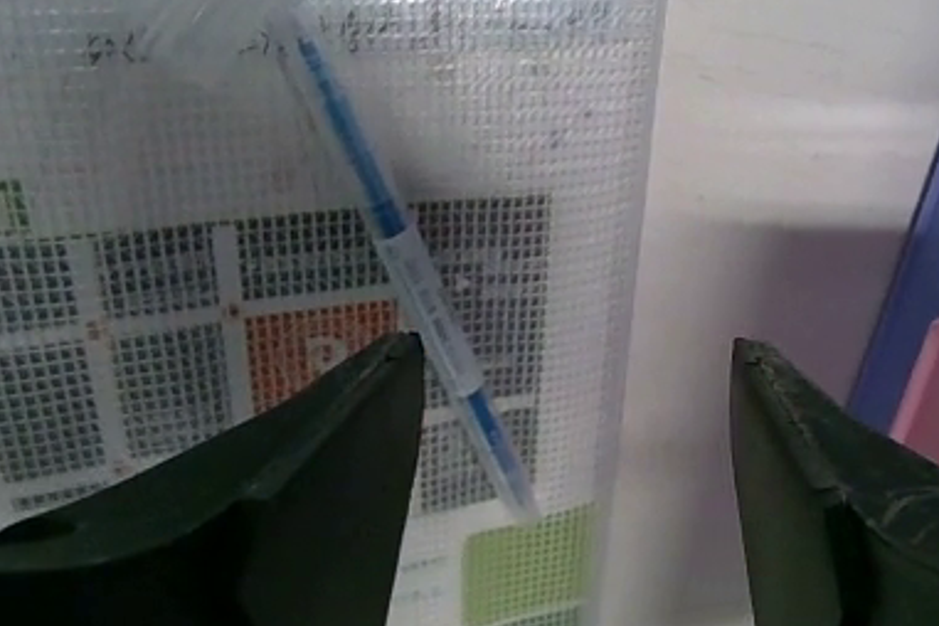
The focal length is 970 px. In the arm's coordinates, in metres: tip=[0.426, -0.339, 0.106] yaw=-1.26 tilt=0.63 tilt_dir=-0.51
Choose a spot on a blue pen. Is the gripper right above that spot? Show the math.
Blue pen: at (398, 242)
Where the gripper would land: (411, 175)
Error right in the image: about -0.006 m
Error up in the image: about -0.014 m
Image right, in the arm's axes = (cos(yaw), sin(yaw)) = (cos(-1.26), sin(-1.26)) = (0.306, -0.952)
Image up, in the arm's axes = (-sin(yaw), cos(yaw)) = (0.952, 0.306)
Move = error right * image right + error up * image up = -0.006 * (0.306, -0.952) + (-0.014) * (0.952, 0.306) = (-0.015, 0.001) m
Goal = tip + move = (0.426, -0.339) + (-0.015, 0.001) = (0.411, -0.338) m
Distance to move = sqrt((-0.015)^2 + 0.001^2) = 0.015 m
Lined up (within 0.02 m)? 0.015 < 0.02, so yes
